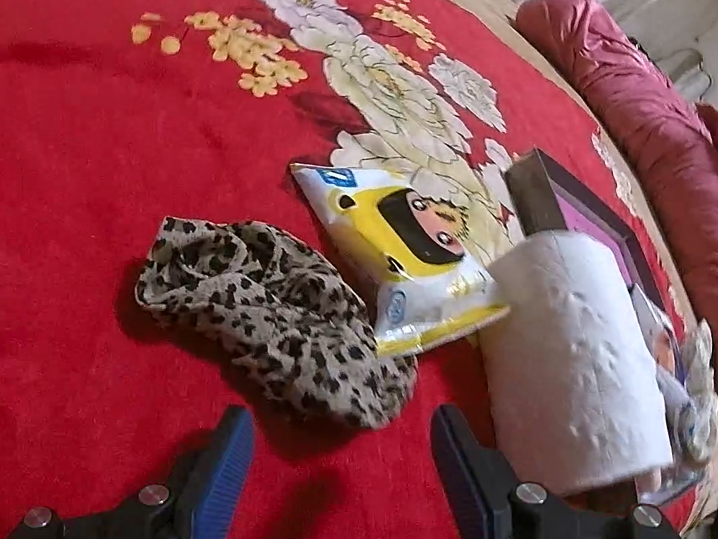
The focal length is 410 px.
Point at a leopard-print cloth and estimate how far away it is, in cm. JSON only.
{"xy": [268, 321], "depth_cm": 13.5}
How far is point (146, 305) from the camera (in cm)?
11.8
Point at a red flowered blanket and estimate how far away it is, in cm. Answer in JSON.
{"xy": [14, 239], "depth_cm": 11.3}
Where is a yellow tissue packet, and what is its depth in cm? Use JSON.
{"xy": [404, 254], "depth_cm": 18.0}
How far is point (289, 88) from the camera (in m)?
0.232
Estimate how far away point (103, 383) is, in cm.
11.6
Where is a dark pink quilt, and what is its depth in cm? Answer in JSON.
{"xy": [687, 185], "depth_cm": 66.4}
